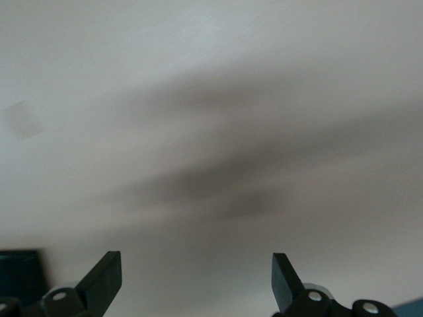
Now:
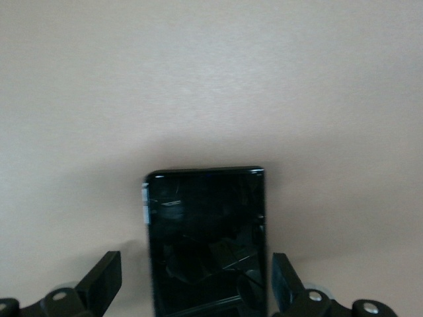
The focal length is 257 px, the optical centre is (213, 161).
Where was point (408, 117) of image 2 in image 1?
[116, 228]
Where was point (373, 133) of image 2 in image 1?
[98, 235]
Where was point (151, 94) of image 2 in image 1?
out of view
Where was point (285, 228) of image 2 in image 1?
[59, 278]
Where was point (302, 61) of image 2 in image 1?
[47, 199]
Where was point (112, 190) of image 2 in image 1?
out of view
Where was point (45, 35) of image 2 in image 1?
out of view
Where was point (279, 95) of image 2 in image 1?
[38, 216]
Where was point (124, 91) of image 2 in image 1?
out of view
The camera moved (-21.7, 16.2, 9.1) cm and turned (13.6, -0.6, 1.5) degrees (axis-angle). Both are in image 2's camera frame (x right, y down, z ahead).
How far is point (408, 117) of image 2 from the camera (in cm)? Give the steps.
Same point in image 1: (116, 228)
Lens distortion: small
With the camera's turn undone = (116, 228) rotated by (-13.6, 0.6, -1.5) degrees = (112, 301)
Shift in x = 112 - 408 = -296 px
Pixels from centre = 112 - 213 = -101 px
Depth = (focal length * move right - pixels from centre * move ahead) / shift = (257 * (-21.7) - (-101) * 9.1) / (-296) = (-5576.9 - (-919.1)) / (-296) = -4657.8 / (-296) = 15.7 cm
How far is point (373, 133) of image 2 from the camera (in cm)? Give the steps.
Same point in image 1: (98, 235)
Lens distortion: small
With the camera's turn undone = (98, 235) rotated by (-13.6, 0.6, -1.5) degrees = (92, 310)
Shift in x = 92 - 373 = -281 px
Pixels from centre = 92 - 213 = -121 px
Depth = (focal length * move right - pixels from centre * move ahead) / shift = (257 * (-21.7) - (-121) * 9.1) / (-281) = (-5576.9 - (-1101.1)) / (-281) = -4475.8 / (-281) = 15.9 cm
